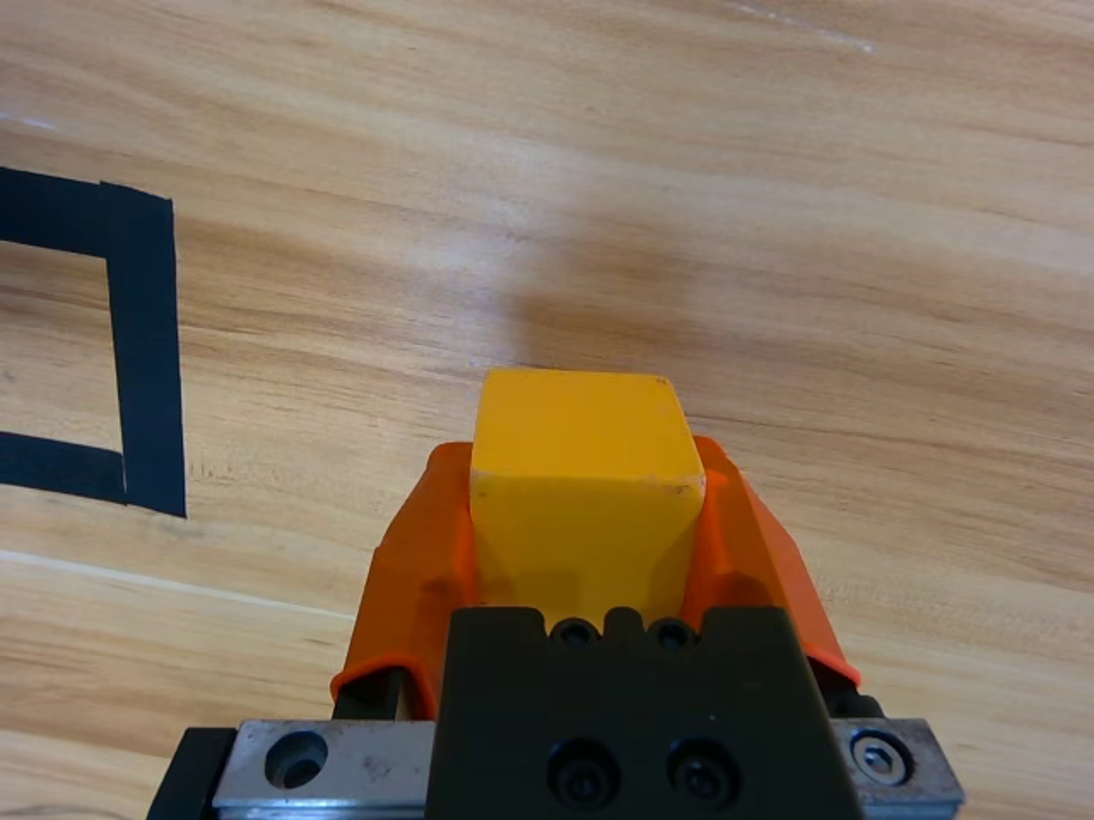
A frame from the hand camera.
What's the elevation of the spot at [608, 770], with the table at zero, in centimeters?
about 13 cm
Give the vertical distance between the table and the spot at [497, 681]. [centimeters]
about 13 cm
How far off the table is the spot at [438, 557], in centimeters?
about 9 cm
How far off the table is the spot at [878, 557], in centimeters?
about 0 cm
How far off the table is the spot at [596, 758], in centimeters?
about 13 cm
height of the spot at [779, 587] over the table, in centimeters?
about 10 cm
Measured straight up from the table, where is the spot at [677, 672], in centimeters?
about 12 cm
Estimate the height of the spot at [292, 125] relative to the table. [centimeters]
about 0 cm
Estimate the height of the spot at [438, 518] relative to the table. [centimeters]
about 8 cm
